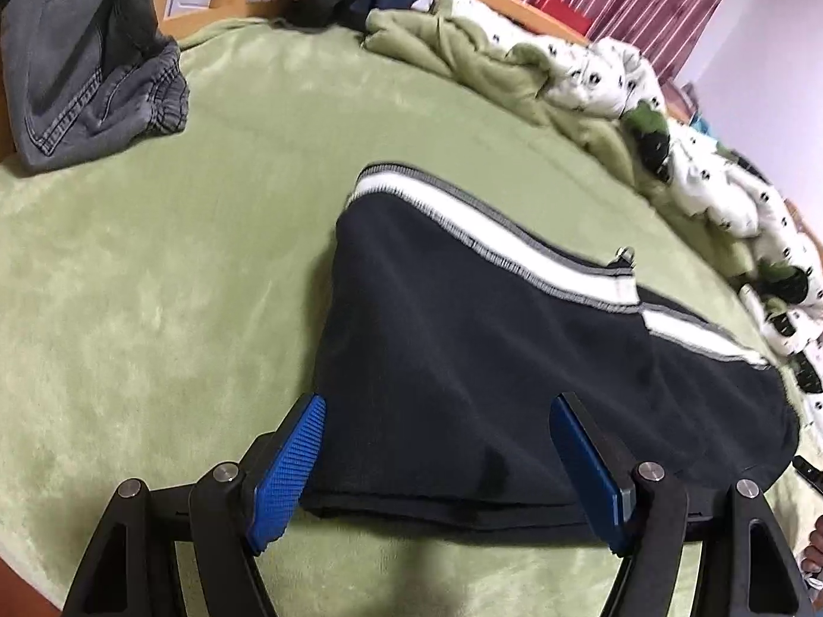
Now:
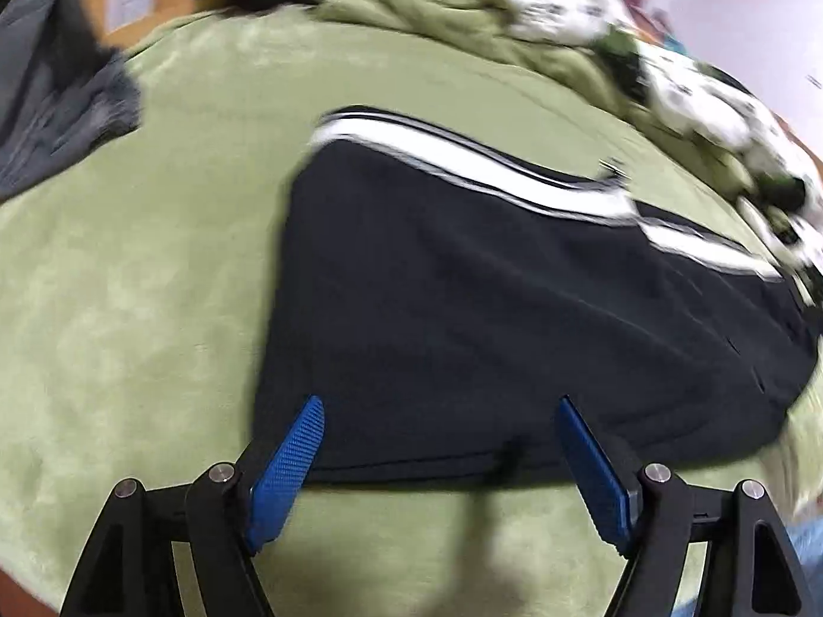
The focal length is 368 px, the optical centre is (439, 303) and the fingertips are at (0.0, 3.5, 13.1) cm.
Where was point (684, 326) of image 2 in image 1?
[668, 414]
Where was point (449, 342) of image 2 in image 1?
[457, 403]
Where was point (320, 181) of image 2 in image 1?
[359, 230]
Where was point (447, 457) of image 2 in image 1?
[442, 500]
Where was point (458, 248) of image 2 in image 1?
[476, 317]
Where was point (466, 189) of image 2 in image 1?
[489, 262]
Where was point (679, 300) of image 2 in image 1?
[667, 389]
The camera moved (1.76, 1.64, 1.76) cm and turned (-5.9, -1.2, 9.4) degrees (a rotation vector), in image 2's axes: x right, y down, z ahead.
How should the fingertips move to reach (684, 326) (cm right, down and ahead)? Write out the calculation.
Same point in image 1: (668, 414)
Lens distortion: too large to triangulate
Depth ≈ 23.6 cm
Right of the camera ≈ 18.7 cm
Down from the camera ≈ 1.8 cm
From the fingertips = (right, down, depth) - fingertips = (18.7, 1.8, 23.6) - (0.0, 3.5, 13.1) = (18.7, -1.7, 10.5) cm
Between the fingers? no
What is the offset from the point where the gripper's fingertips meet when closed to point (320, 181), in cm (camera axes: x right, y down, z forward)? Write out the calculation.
Same point in image 1: (359, 230)
Lens distortion: too large to triangulate
Depth ≈ 20.1 cm
Right of the camera ≈ -7.1 cm
Down from the camera ≈ -7.2 cm
From the fingertips = (right, down, depth) - fingertips = (-7.1, -7.2, 20.1) - (0.0, 3.5, 13.1) = (-7.1, -10.7, 7.0) cm
Between the fingers? no
